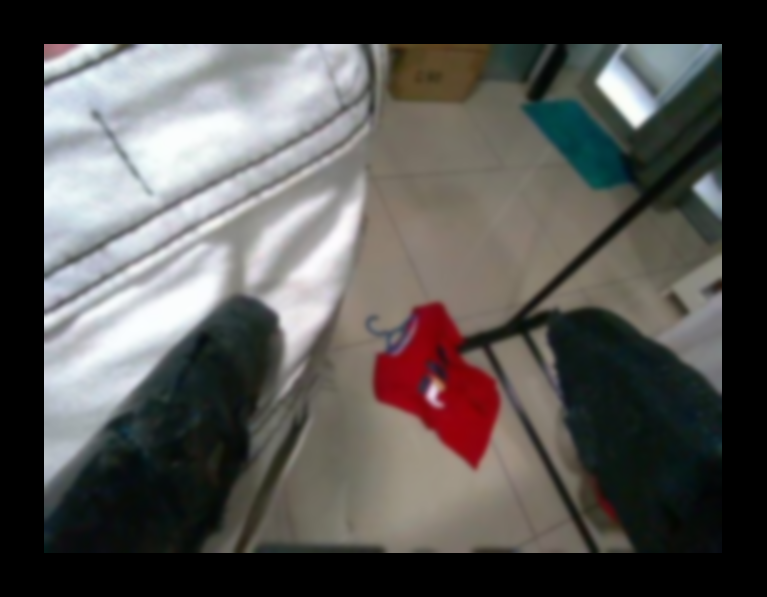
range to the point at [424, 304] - 1071 mm
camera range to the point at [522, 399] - 1018 mm
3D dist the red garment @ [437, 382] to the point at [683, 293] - 830 mm
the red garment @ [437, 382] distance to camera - 971 mm
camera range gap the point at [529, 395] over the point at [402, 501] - 165 mm
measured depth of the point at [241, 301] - 97 mm
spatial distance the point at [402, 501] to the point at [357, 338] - 363 mm
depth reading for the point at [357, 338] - 1000 mm
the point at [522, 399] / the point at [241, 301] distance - 1019 mm
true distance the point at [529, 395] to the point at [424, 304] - 338 mm
